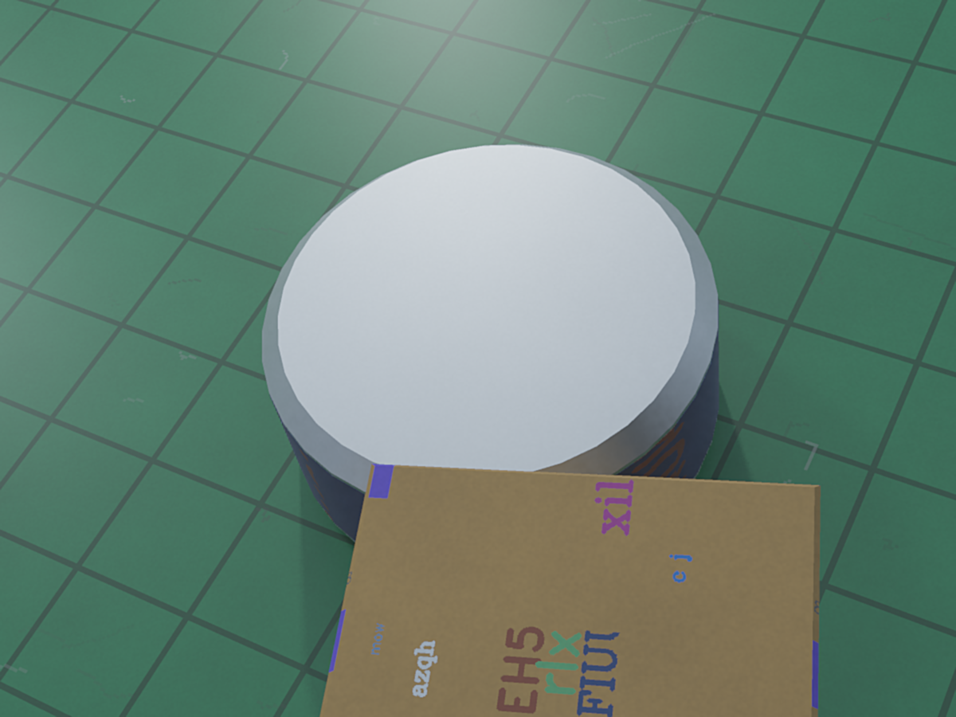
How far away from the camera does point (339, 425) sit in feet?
0.888

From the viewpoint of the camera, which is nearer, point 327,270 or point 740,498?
point 740,498

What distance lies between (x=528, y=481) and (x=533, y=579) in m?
0.015

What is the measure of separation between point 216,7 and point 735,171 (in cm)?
14.4

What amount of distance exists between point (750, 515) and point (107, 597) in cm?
14.3

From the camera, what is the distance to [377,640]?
0.666ft

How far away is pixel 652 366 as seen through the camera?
269 millimetres

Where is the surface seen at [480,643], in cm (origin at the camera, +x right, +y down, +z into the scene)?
(0.0, 3.7, 20.1)

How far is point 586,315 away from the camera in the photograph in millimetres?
278

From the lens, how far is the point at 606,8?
1.231 ft

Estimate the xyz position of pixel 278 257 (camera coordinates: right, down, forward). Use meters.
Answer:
(-0.044, -0.022, 0.342)

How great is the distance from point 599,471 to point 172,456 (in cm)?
9.8

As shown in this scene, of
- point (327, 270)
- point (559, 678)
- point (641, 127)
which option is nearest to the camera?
point (559, 678)

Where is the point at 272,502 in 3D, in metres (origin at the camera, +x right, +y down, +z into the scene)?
(-0.040, 0.028, 0.305)

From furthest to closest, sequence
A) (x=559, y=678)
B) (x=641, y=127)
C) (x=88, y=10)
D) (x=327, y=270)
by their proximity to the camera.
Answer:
(x=88, y=10) > (x=641, y=127) > (x=327, y=270) > (x=559, y=678)

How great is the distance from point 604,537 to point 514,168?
4.40 inches

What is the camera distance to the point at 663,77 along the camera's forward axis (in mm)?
359

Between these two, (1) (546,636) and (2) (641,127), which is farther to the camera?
(2) (641,127)

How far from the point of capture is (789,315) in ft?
1.033

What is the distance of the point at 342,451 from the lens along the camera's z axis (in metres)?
0.268

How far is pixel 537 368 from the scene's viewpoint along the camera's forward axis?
272 mm

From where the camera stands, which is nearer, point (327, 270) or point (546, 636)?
point (546, 636)
